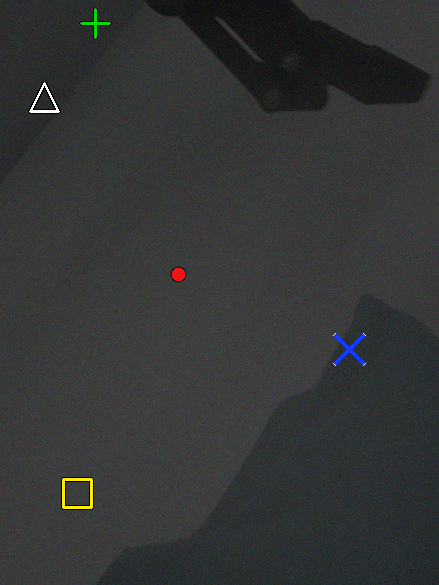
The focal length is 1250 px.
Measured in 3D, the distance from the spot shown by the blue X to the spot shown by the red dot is 16 cm.
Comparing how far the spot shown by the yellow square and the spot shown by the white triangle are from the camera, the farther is the spot shown by the white triangle.
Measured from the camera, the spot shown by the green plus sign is 73 cm away.
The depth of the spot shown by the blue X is 33 cm.
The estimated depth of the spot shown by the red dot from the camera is 49 cm.
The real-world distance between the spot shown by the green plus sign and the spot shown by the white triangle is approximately 5 cm.
